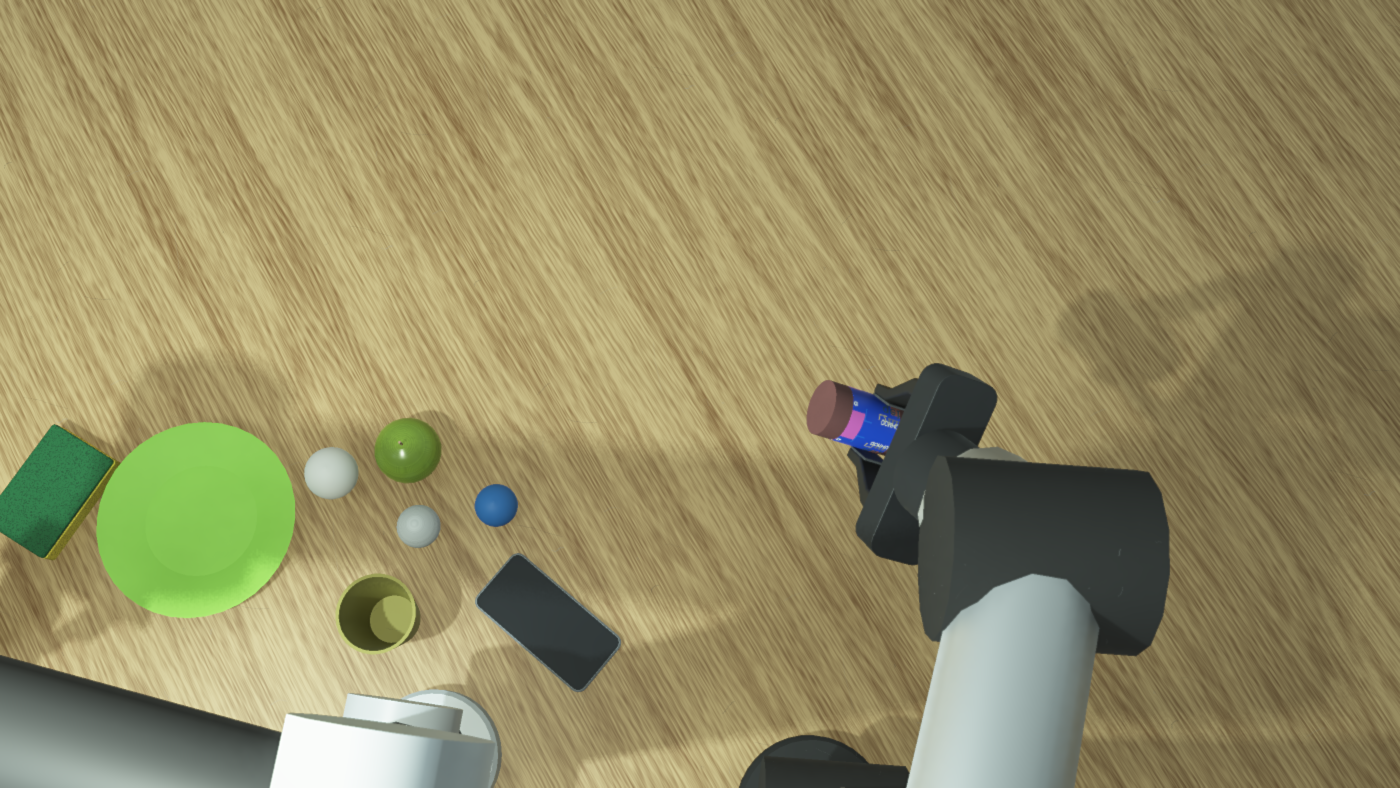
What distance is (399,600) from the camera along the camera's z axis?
4.103ft

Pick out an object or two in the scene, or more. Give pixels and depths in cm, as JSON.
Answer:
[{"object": "cup", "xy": [377, 614], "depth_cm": 124.7}, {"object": "ball", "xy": [418, 526], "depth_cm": 123.0}]

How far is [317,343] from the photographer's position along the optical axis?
1.317 metres

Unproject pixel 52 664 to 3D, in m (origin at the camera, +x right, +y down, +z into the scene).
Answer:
(-0.636, 0.266, 1.234)

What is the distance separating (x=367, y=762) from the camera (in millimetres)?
534

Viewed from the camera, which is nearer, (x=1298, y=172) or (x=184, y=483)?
(x=184, y=483)

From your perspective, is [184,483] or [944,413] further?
[184,483]

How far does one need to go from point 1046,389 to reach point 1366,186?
1.426ft

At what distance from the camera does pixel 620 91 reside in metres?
1.392

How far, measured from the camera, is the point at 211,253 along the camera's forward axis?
1.339m

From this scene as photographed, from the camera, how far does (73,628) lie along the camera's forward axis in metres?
1.243

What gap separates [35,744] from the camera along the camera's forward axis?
0.597 metres

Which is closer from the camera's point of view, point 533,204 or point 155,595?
point 155,595

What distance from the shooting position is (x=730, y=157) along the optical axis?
137.5 centimetres

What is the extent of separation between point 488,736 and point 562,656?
10.3 centimetres

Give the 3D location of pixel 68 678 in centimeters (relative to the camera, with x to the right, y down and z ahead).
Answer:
(-32.1, 14.4, 63.8)

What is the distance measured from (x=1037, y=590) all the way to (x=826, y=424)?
10.63 inches

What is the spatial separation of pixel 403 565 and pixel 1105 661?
0.708 metres
